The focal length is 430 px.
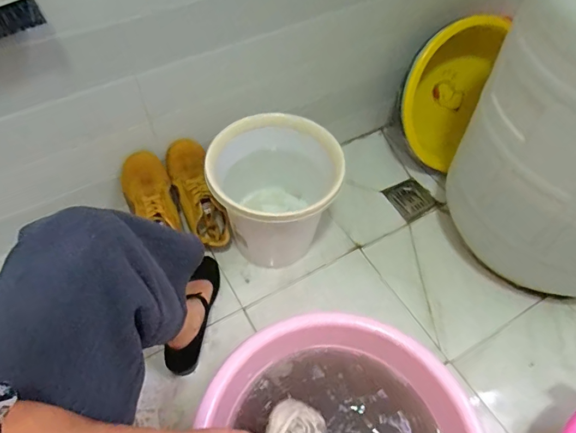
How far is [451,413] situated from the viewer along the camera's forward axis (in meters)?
0.689

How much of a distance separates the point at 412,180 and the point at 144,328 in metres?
0.826

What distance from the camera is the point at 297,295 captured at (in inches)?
35.28

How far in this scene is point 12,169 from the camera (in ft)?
2.316

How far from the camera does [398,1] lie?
89.3 cm

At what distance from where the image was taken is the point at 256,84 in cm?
85.8

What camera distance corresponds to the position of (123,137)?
0.786 metres

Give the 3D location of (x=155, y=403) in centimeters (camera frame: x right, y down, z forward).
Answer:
(-24.0, 33.6, 76.6)

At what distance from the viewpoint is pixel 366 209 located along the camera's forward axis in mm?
1030

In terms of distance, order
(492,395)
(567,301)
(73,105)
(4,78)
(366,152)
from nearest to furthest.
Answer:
(4,78)
(73,105)
(492,395)
(567,301)
(366,152)

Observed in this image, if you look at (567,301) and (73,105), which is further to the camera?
(567,301)

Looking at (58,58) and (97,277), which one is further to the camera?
(58,58)

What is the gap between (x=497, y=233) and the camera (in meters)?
0.823

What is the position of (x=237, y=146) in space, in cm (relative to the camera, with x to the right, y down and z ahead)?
(-10.2, -14.0, 85.1)

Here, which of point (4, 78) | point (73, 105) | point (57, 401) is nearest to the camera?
point (57, 401)

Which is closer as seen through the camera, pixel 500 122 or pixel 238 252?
pixel 500 122

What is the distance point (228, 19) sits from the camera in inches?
28.37

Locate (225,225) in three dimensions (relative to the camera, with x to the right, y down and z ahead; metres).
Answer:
(-0.134, 0.019, 0.910)

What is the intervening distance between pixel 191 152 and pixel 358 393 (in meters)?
0.533

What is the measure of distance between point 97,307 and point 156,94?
0.461m

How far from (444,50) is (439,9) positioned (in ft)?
0.326

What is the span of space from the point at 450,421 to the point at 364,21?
761 mm

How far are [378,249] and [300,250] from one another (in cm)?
17.8
